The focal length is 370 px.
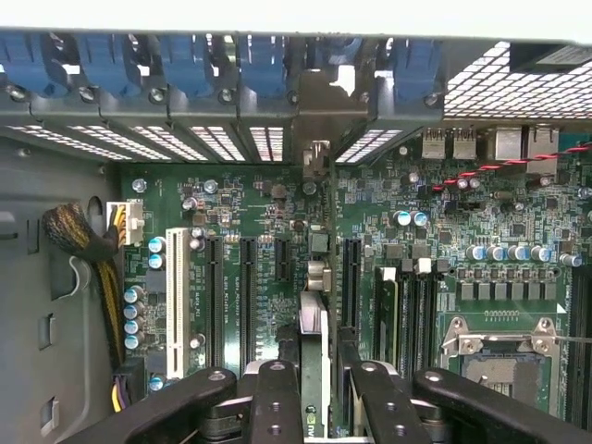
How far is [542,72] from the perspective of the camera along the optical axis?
94 mm

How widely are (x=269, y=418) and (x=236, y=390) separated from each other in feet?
0.077

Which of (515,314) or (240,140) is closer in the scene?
(240,140)

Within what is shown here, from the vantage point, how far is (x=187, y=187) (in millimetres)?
216

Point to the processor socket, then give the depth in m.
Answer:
[504,348], 0.224 m

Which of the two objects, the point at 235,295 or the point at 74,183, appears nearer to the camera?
the point at 74,183

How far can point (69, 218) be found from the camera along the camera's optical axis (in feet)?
0.485

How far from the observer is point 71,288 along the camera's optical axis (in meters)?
0.174

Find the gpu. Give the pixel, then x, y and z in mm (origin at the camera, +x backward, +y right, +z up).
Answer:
(314, 325), at (-138, 8, -37)

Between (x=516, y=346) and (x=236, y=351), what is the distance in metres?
0.173

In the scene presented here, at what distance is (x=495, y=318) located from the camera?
22.4cm

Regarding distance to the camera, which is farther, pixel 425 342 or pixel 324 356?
pixel 425 342

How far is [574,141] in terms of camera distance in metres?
0.212

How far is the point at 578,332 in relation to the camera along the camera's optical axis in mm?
222

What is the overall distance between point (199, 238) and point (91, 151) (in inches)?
2.90

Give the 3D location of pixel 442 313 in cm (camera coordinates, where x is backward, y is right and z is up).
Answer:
(-22.3, 9.1, -5.3)

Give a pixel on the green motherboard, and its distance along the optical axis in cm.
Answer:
(462, 231), 22.2 cm

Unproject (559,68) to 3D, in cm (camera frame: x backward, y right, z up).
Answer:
(-9.1, 6.7, 4.0)

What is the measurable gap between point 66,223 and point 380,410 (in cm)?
13.7

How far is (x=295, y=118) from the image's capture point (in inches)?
4.42
